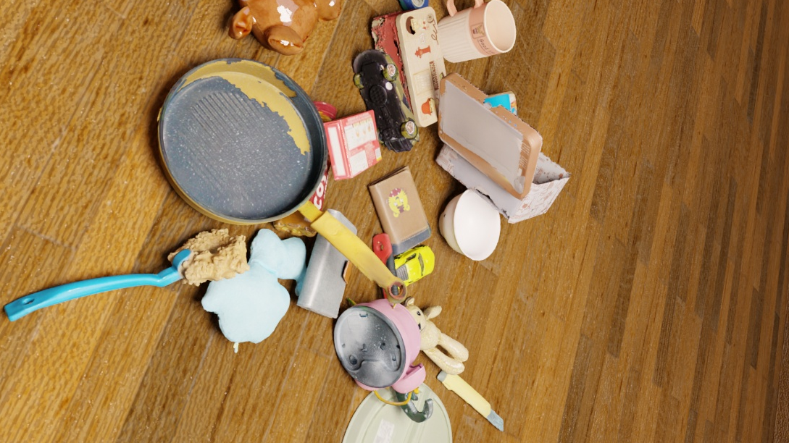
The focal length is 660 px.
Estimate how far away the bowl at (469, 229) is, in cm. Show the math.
Opposite edges: (471, 189), (471, 259)
True size ≈ 11.5 cm
Size in pixels = 259 - 189 = 70 px
Distance from the camera = focal length × true size / size in pixels = 660 × 11.5 / 70 = 108.4 cm
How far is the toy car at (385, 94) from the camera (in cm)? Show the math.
Opposite edges: (364, 51), (409, 150)
True size ≈ 15.9 cm
Size in pixels = √((409 - 364)² + (150 - 51)²) = 109 px
Distance from the camera = focal length × true size / size in pixels = 660 × 15.9 / 109 = 96.3 cm
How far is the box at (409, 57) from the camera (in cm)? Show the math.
Opposite edges: (400, 12), (424, 128)
True size ≈ 17.9 cm
Size in pixels = √((424 - 400)² + (128 - 12)²) = 118 px
Distance from the camera = focal length × true size / size in pixels = 660 × 17.9 / 118 = 100.1 cm
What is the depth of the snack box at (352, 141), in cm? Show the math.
Opposite edges: (346, 116), (357, 175)
True size ≈ 8.1 cm
Size in pixels = √((357 - 346)² + (175 - 116)²) = 60 px
Distance from the camera = focal length × true size / size in pixels = 660 × 8.1 / 60 = 89.1 cm
